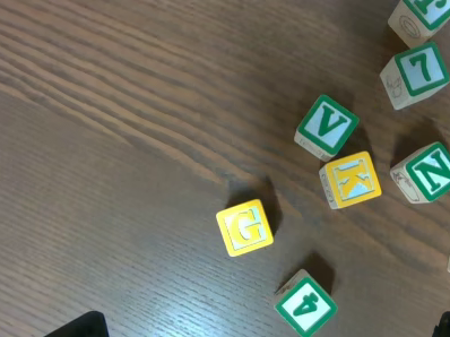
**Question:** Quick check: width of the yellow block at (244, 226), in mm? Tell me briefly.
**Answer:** The yellow block at (244, 226): about 29 mm.

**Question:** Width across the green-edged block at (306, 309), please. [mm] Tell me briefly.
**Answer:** Approximately 30 mm.

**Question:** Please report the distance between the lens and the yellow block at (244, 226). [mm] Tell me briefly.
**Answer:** Depth: 234 mm.

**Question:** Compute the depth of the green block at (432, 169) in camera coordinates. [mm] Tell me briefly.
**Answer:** About 236 mm.

